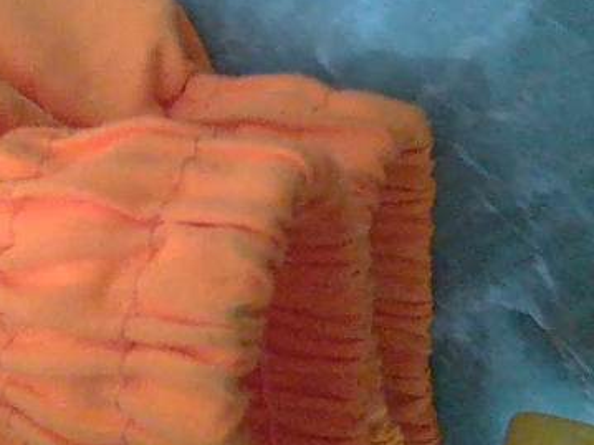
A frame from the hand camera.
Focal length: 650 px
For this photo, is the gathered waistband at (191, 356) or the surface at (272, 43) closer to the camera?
Going with the gathered waistband at (191, 356).
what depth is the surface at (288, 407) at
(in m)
Looks like 0.088 meters.
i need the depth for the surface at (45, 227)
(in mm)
About 70 millimeters.
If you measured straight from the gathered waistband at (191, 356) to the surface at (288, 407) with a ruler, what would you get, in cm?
About 2.5 centimeters apart.
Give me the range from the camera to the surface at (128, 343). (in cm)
The surface at (128, 343) sits about 6.8 centimeters away.
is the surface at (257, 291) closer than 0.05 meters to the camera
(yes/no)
No
